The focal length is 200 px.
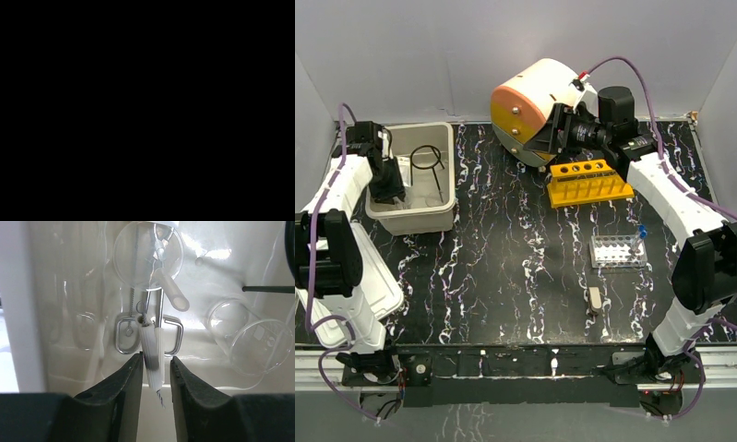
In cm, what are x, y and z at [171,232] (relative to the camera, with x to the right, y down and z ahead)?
(2.2, -9.0, 17.9)

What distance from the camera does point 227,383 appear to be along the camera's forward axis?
0.232 m

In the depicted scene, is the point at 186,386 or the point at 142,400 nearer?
the point at 186,386

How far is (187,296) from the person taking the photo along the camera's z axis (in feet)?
0.699

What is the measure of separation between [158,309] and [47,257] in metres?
0.150

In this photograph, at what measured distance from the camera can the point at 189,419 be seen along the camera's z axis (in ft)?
0.196

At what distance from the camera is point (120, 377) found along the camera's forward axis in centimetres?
9.8

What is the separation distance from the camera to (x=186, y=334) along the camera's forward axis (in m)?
0.234

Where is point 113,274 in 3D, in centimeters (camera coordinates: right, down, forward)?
(-3.2, -5.4, 19.0)

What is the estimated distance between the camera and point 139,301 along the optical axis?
21.1cm

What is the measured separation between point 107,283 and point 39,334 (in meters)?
0.129

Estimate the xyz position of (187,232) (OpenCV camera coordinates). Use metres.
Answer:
(0.037, -0.093, 0.185)

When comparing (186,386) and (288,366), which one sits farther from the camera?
(288,366)

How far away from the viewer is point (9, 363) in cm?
22.9

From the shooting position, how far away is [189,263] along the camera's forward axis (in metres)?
0.198

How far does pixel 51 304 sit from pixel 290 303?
0.688ft

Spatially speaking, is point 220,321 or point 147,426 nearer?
point 147,426

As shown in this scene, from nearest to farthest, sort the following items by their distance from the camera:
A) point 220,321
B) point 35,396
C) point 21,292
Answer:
point 35,396 → point 21,292 → point 220,321

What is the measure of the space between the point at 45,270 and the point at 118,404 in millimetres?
53

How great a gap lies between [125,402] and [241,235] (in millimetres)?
194

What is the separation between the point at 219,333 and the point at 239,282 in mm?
61

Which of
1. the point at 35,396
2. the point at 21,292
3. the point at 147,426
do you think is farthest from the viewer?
the point at 147,426

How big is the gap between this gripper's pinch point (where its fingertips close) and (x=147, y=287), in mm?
82

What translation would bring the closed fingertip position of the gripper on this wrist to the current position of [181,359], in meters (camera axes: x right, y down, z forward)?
(0.037, 0.016, 0.097)

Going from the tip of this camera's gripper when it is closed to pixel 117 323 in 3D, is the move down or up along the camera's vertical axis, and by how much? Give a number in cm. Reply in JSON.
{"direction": "up", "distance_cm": 2.8}

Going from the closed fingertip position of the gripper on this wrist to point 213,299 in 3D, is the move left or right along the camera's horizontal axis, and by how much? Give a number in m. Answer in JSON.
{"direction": "right", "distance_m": 0.066}

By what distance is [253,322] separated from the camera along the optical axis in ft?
0.745
